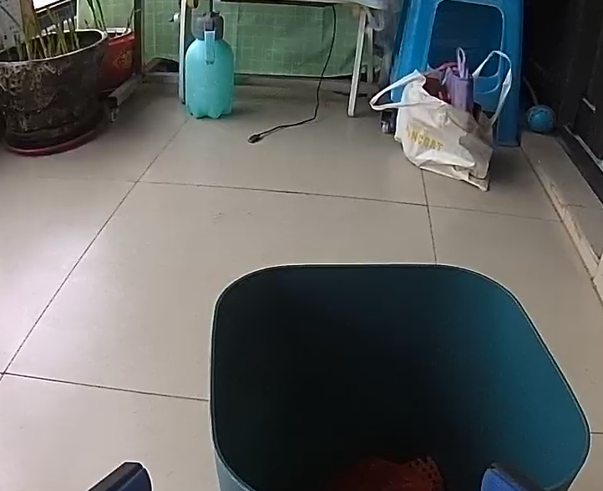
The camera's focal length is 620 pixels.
(1) At which pixel can you see a tiled floor, and how far away, in cm?
Solution: <57, 268>, 95 cm
(2) Along the viewing direction, how far away is the teal trash bin located at <391, 435>?
Solution: The distance between the camera and the teal trash bin located at <391, 435> comes out to 55 cm.
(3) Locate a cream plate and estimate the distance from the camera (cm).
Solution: No cream plate in view, so I can't say.
